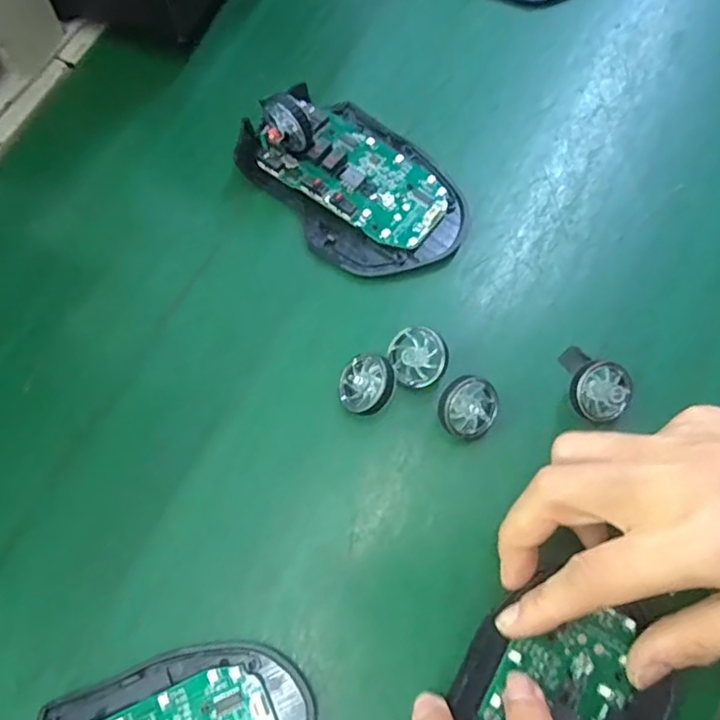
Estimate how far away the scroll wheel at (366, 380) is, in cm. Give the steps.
Edges: (365, 352), (365, 415)
Real size ~ 2.7 cm
Apparent size = 415 - 352 = 63 px
Focal length ~ 600 px
Depth = focal length * real size / apparent size = 600 * 2.7 / 63 = 25.7 cm
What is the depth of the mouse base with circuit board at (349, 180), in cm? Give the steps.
Edges: (266, 97), (436, 265)
Real size ~ 11.4 cm
Apparent size = sqrt((436 - 266)**2 + (265 - 97)**2) = 239 px
Depth = focal length * real size / apparent size = 600 * 11.4 / 239 = 28.6 cm
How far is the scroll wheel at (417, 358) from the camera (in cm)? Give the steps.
Edges: (417, 326), (417, 390)
Real size ~ 2.8 cm
Apparent size = 390 - 326 = 64 px
Depth = focal length * real size / apparent size = 600 * 2.8 / 64 = 26.2 cm
